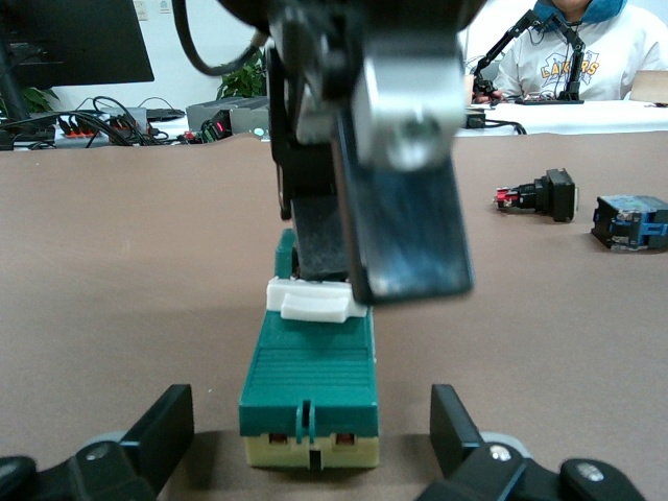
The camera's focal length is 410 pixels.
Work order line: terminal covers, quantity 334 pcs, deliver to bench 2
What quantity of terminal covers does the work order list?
334 pcs
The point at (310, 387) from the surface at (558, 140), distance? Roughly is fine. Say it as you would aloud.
Seven hundred two millimetres
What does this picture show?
A robot workspace with a brown tabletop, where a green, white and cream electrical part sits in front of the camera and other small components, cables and a person in a hoodie are farther back.
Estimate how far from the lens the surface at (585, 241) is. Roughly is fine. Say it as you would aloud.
Two hundred ninety-eight millimetres
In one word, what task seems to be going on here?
Manipulation
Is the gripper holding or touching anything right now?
The black jaws at the bottom edge are open and hold nothing, while another dark metal tool is at the far end of the green part.
